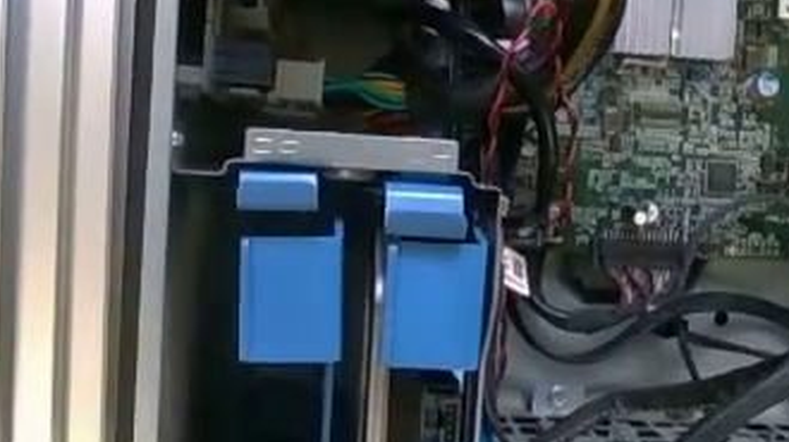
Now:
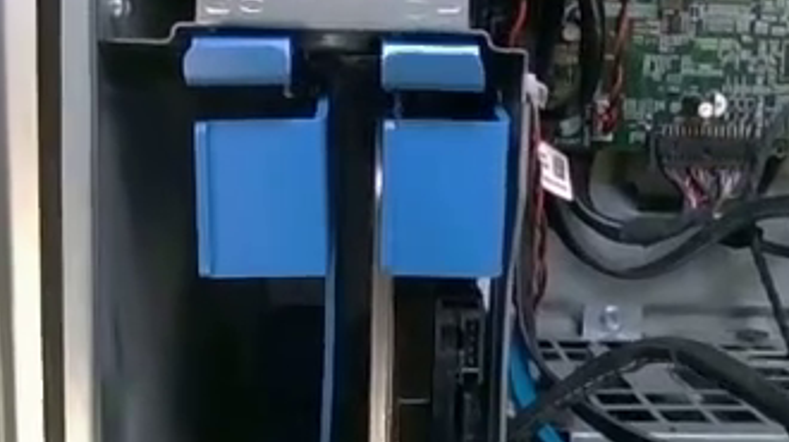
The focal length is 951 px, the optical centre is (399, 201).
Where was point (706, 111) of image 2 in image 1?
[641, 218]
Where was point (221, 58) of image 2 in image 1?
[265, 190]
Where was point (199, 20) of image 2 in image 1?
[246, 157]
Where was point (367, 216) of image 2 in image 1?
[366, 312]
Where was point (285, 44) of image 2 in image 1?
[313, 178]
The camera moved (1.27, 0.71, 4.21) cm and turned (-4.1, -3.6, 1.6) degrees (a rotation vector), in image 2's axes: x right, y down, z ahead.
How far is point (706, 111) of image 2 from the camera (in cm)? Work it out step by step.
Same point in image 1: (641, 218)
Lens distortion: small
With the camera's turn undone = (641, 218) rotated by (4.1, 3.6, -1.6) degrees = (706, 142)
Shift in y = 142 - 111 = 31 px
Pixels from centre = 142 - 201 = -59 px
Depth = (focal length * move down - pixels from centre * move ahead) / shift = (951 * 0.71 - (-59) * 4.21) / 31 = (675.21 - (-248.39)) / 31 = 923.6 / 31 = 29.8 cm
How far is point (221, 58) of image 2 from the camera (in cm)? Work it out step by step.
Same point in image 1: (265, 190)
Lens distortion: small
With the camera's turn undone = (265, 190) rotated by (4.1, 3.6, -1.6) degrees = (324, 125)
Shift in x = 324 - 221 = 103 px
Pixels from centre = 324 - 399 = -75 px
Depth = (focal length * move right - pixels from centre * move ahead) / shift = (951 * 1.27 - (-75) * 4.21) / 103 = (1207.77 - (-315.75)) / 103 = 1523.52 / 103 = 14.8 cm
